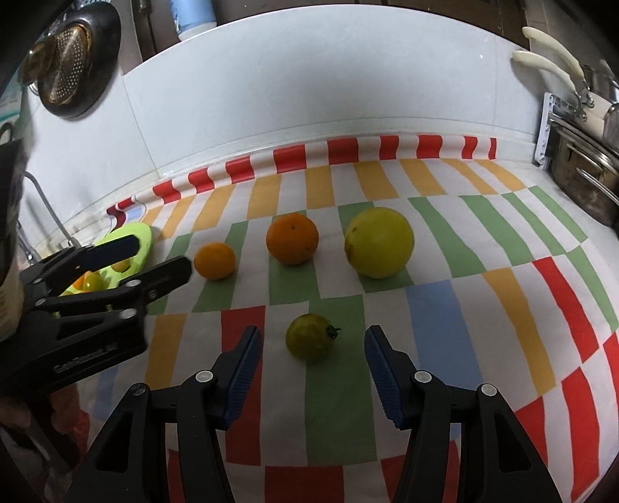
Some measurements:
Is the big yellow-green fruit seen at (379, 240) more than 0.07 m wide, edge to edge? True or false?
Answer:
False
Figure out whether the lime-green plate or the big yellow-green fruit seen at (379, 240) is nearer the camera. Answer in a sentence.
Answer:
The big yellow-green fruit is closest.
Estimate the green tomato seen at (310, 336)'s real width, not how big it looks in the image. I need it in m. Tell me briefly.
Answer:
Around 0.027 m across.
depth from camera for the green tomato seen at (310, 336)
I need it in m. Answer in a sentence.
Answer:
I'd estimate 0.127 m.
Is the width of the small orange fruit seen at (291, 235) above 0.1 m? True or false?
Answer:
False
